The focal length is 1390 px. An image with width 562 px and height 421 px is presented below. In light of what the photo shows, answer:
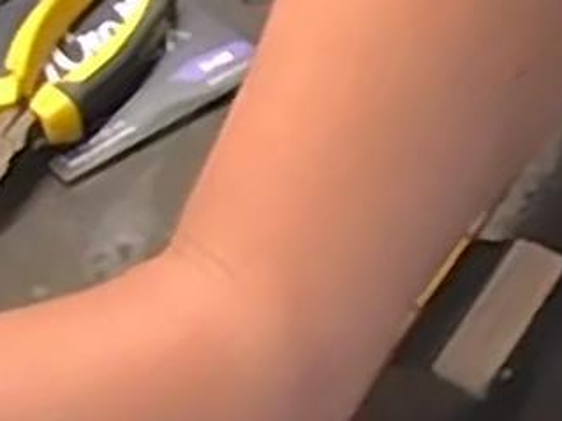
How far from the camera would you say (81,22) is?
1.957 ft

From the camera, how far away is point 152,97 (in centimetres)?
55.8

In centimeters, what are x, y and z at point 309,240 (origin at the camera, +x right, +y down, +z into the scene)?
(0.6, 0.6, 30.1)

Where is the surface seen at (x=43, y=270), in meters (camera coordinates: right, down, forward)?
(-0.085, 0.021, 0.494)

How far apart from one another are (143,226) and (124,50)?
0.266ft

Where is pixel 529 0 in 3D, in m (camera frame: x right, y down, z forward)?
(0.055, -0.046, 0.308)

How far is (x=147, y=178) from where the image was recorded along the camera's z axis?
1.742 ft

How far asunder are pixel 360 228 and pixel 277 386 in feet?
0.128

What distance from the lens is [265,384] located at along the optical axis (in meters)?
0.291

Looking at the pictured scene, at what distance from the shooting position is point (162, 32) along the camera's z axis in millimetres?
573

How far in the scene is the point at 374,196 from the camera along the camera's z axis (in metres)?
0.303

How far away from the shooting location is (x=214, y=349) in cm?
28.9

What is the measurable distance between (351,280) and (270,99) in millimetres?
46

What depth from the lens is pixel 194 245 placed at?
12.31 inches

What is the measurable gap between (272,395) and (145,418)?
2.9cm

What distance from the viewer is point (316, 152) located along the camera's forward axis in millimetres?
304
